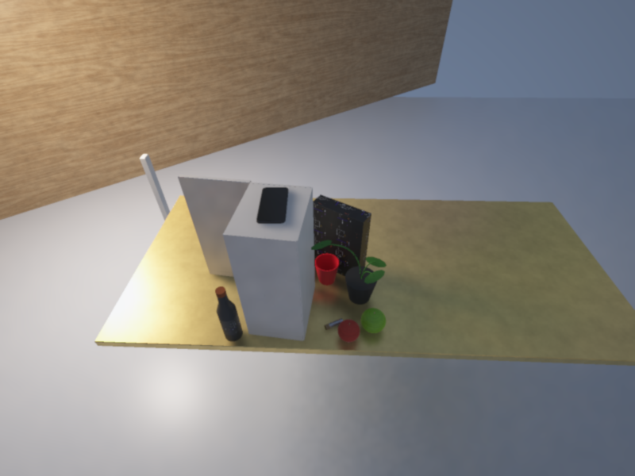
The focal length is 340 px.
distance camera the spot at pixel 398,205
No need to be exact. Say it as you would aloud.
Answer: One hundred sixty-eight centimetres.
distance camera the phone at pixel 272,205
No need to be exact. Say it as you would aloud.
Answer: Ninety-three centimetres.
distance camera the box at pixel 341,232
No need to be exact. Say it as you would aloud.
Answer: One hundred twenty-one centimetres.
